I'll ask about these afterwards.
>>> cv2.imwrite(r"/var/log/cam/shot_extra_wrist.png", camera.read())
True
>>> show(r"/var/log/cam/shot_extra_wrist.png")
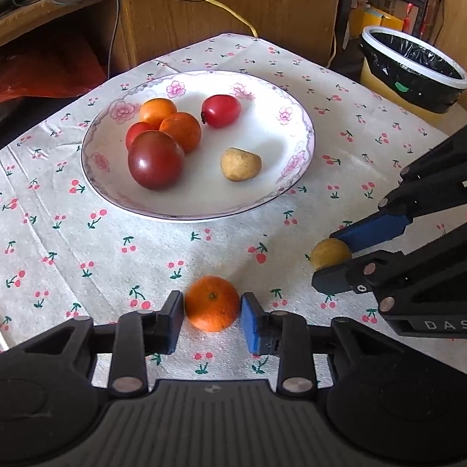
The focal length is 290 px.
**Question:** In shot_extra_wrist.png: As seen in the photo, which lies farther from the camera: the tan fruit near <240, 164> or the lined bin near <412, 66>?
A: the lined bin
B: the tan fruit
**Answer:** A

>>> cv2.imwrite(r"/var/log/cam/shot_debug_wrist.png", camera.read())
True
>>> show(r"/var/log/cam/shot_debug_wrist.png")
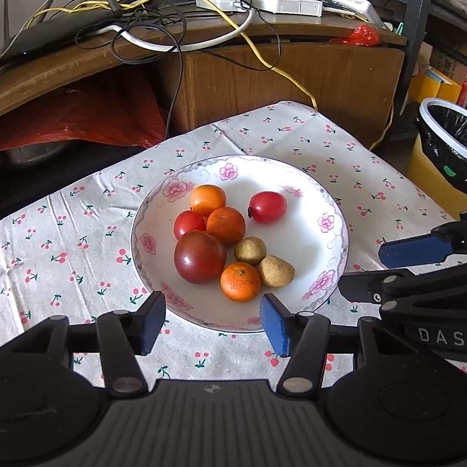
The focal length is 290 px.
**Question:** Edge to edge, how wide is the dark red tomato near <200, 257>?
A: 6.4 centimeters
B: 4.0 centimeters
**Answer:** B

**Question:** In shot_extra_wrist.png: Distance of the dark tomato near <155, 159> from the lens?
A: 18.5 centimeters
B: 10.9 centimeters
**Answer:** A

